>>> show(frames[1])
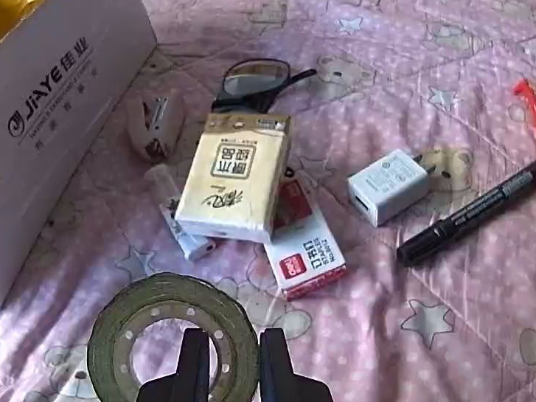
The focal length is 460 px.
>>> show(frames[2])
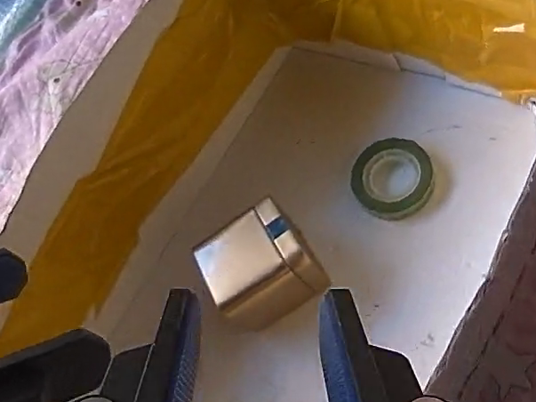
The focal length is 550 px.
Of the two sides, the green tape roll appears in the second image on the right.
